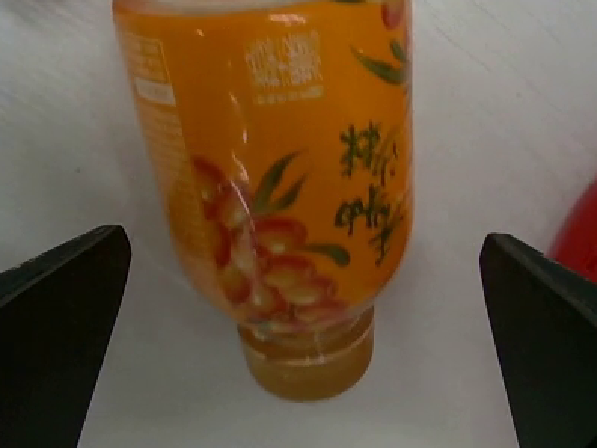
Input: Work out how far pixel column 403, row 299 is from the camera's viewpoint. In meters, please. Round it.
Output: 0.21 m
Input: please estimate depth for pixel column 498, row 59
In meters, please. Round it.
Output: 0.19 m
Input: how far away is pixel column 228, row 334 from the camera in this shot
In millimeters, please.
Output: 201 mm
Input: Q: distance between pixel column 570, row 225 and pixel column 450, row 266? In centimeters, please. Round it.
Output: 5 cm
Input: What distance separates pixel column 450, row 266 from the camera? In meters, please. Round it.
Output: 0.21 m
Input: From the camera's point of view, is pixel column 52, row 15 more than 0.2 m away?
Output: Nope
